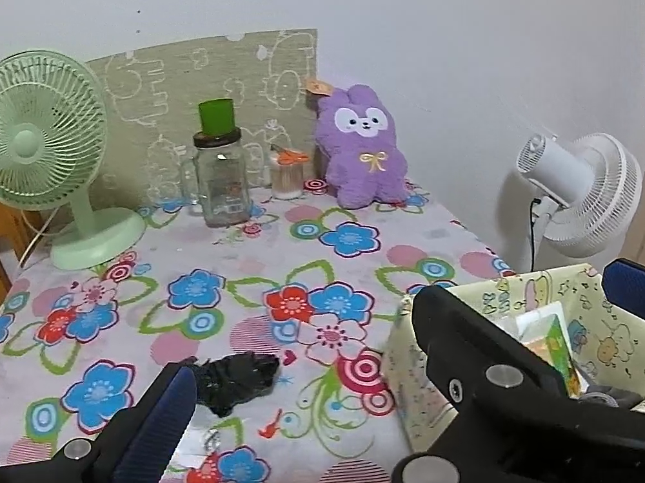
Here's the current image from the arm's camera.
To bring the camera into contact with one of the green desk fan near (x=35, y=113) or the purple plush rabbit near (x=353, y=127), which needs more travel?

The purple plush rabbit

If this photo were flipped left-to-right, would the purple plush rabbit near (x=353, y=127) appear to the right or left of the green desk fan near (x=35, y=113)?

Left

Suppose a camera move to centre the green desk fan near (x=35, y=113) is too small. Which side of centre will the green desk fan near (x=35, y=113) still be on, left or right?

Left

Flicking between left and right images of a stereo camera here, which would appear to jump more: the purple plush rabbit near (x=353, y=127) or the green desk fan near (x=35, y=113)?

The green desk fan

